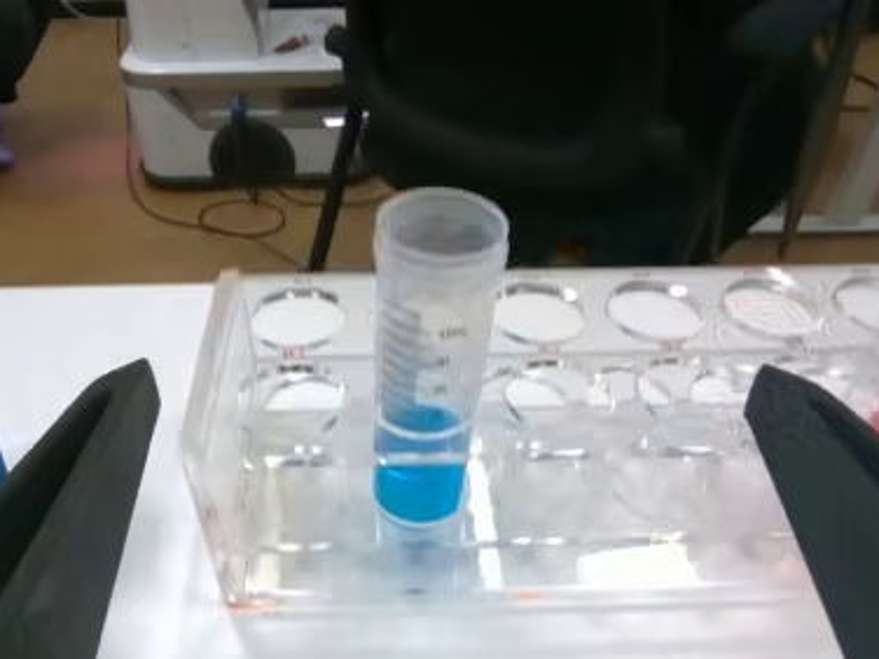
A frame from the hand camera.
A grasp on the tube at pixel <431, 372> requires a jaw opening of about 3 centimetres.
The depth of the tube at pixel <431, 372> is 18 centimetres.
